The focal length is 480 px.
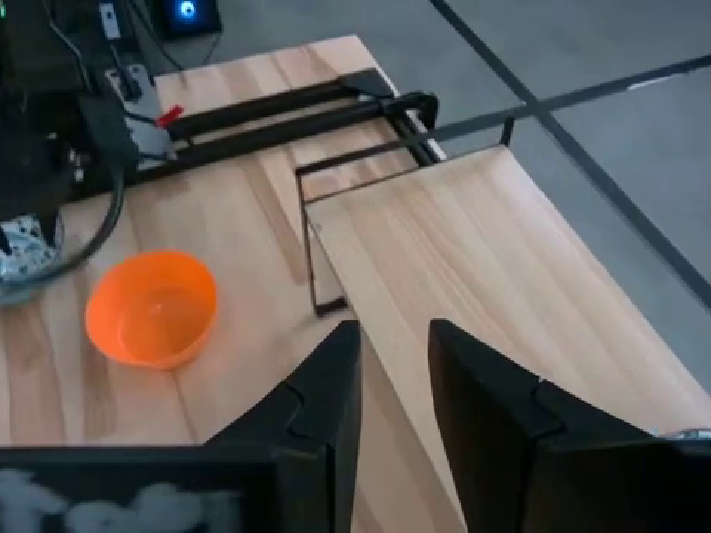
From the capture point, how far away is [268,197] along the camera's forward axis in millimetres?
579

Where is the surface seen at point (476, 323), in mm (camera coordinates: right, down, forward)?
(86, 41, 343)

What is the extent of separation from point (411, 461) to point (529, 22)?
7.620 feet

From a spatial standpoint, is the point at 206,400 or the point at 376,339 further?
the point at 206,400

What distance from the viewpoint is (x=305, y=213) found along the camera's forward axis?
1.279ft

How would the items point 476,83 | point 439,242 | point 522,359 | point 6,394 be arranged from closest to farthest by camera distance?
1. point 522,359
2. point 439,242
3. point 6,394
4. point 476,83

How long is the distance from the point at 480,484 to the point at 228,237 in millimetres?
502

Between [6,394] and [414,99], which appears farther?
[414,99]

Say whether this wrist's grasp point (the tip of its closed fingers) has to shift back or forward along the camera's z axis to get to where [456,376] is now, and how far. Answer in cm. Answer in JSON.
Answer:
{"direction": "back", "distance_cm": 2.5}

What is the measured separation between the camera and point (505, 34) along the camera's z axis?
2.13m

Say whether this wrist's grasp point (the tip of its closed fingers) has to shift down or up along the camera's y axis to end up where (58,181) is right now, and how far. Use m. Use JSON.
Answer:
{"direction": "up", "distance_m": 0.077}

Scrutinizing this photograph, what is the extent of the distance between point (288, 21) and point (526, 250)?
2200mm

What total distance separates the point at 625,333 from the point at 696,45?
2523mm

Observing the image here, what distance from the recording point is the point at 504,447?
6.6 centimetres

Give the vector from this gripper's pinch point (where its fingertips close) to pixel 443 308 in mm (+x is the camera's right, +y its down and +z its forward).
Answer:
(53, 13, 239)

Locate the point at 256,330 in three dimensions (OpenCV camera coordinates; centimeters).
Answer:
(-10.0, 6.5, 48.8)

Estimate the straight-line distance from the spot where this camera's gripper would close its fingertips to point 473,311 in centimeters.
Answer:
25.1

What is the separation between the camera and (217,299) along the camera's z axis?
0.46m

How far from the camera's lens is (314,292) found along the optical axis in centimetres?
50.7

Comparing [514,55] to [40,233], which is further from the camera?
[514,55]

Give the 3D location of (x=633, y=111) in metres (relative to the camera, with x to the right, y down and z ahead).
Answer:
(1.104, -0.615, 1.883)

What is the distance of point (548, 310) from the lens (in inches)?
13.88

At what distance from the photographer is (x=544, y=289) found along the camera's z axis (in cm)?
36.2

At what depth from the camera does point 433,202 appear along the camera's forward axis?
15.75 inches

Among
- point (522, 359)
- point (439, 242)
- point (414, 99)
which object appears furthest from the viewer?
point (414, 99)

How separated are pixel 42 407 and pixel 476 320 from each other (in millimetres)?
393

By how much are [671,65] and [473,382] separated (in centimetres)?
258.8
